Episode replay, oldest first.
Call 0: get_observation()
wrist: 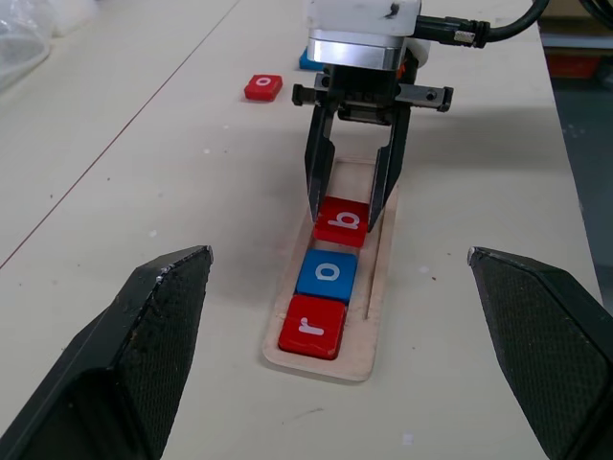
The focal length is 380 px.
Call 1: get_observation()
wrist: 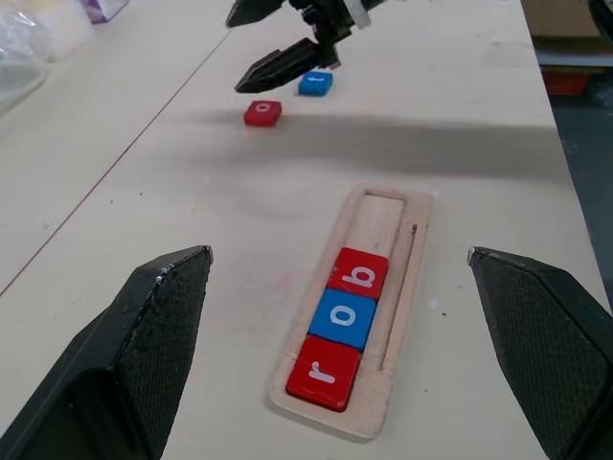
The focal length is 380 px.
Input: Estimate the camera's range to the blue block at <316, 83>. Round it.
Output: 15 in.
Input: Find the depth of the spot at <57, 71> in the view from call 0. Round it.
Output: 17 in.
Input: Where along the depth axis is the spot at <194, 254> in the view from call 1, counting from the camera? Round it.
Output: 4 in.
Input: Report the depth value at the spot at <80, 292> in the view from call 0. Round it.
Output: 9 in.
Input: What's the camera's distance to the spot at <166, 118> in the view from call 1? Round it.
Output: 15 in.
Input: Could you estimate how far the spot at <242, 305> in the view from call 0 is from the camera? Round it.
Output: 9 in.
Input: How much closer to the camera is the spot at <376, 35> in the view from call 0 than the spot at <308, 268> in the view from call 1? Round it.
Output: 4 in.
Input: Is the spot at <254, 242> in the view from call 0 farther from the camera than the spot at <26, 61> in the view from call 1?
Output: No.
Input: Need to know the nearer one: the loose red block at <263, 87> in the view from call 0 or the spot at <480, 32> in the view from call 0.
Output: The spot at <480, 32> in the view from call 0.
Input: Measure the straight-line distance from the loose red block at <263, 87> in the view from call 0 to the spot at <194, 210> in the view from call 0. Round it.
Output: 6 in.
